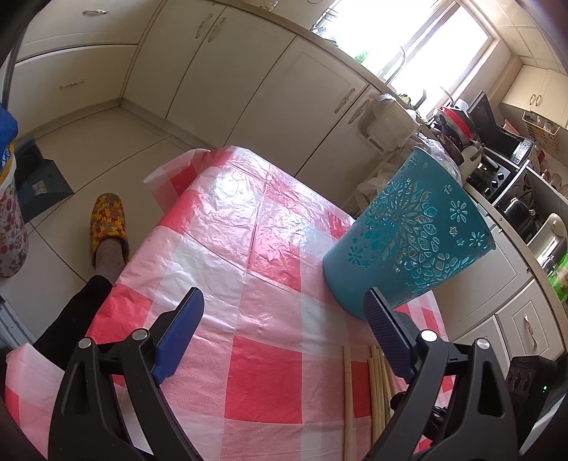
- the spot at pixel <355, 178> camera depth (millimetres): 981
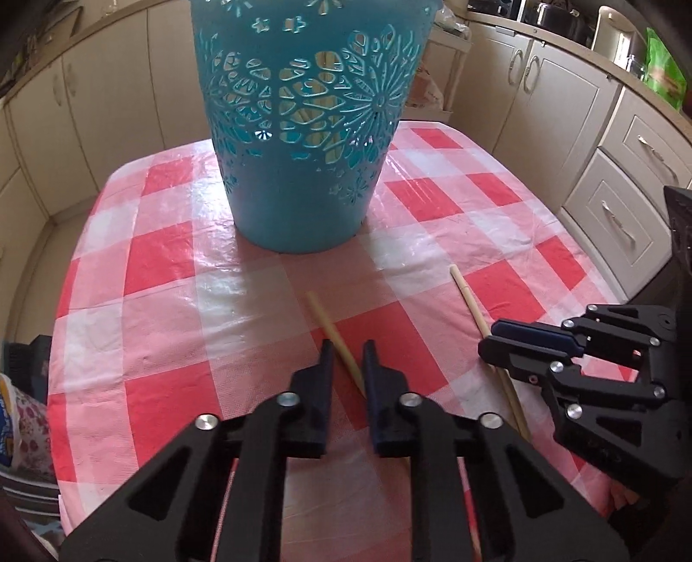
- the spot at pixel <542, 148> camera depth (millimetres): 568
